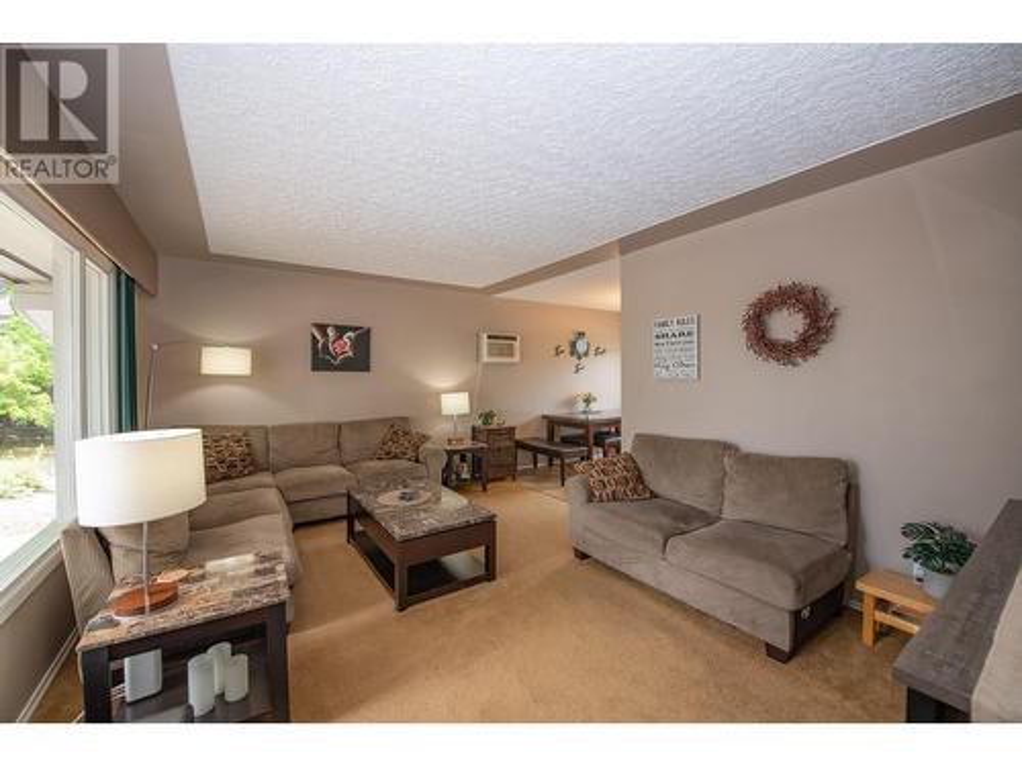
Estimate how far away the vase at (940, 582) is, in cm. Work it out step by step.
Opposite edges: (922, 578), (952, 583)
Actual size ~ 13.7 cm
Apparent size = sqrt((952 - 922)**2 + (583 - 578)**2) = 30 px
Focal length ~ 400 px
Distance from the camera = focal length * actual size / apparent size = 400 * 13.7 / 30 = 182.7 cm
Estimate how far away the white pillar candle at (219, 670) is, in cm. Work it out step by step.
Opposite edges: (215, 644), (223, 693)
Actual size ~ 18.2 cm
Apparent size = sqrt((223 - 215)**2 + (693 - 644)**2) = 50 px
Distance from the camera = focal length * actual size / apparent size = 400 * 18.2 / 50 = 145.6 cm
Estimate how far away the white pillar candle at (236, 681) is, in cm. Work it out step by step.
Opposite edges: (236, 653), (236, 702)
Actual size ~ 17.8 cm
Apparent size = 702 - 653 = 49 px
Distance from the camera = focal length * actual size / apparent size = 400 * 17.8 / 49 = 145.3 cm
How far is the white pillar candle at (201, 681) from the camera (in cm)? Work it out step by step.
Opposite edges: (201, 653), (202, 716)
Actual size ~ 22.0 cm
Apparent size = sqrt((202 - 201)**2 + (716 - 653)**2) = 63 px
Distance from the camera = focal length * actual size / apparent size = 400 * 22.0 / 63 = 139.7 cm
